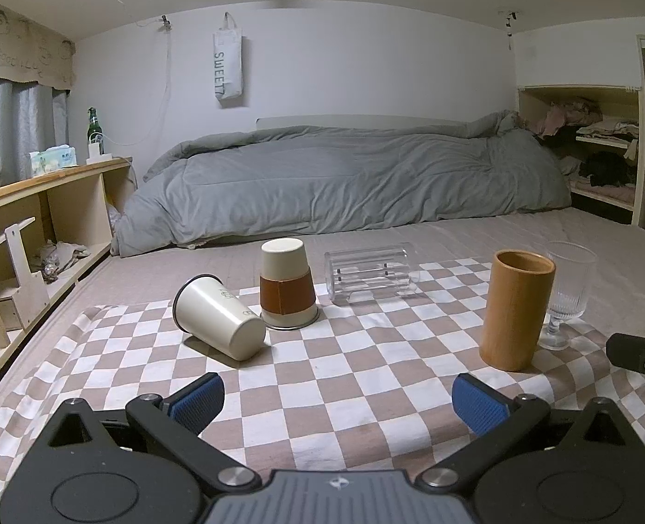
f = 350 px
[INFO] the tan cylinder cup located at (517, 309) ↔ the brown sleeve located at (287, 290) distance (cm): 27.4
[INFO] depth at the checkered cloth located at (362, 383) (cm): 33.6
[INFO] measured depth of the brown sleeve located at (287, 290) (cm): 43.6
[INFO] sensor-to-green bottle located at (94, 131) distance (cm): 116.5
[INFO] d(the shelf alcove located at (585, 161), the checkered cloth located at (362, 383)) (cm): 182.2
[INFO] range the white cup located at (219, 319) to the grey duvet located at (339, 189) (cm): 85.9
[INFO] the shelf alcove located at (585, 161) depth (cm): 138.0
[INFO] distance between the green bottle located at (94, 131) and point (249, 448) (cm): 147.6
